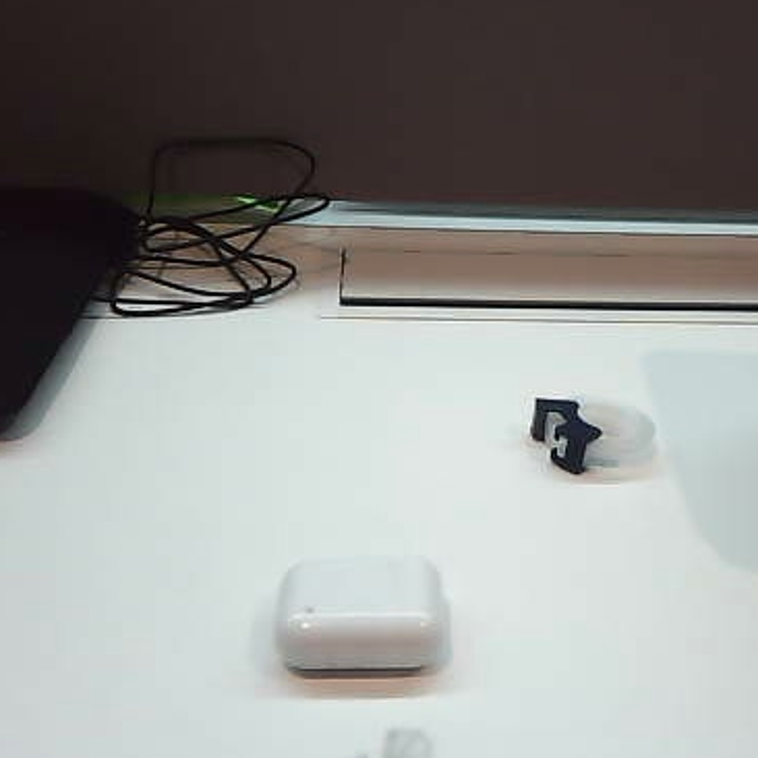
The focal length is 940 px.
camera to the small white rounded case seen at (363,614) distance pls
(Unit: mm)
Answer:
Estimated at 305 mm.
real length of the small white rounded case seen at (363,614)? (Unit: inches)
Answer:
Around 2 in, longest side.
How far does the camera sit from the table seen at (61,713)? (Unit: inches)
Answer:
About 11 in.
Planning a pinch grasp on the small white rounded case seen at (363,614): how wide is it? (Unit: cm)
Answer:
The small white rounded case seen at (363,614): about 4 cm.
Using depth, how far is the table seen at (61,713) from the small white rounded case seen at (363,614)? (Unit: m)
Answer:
The distance is about 0.09 m.
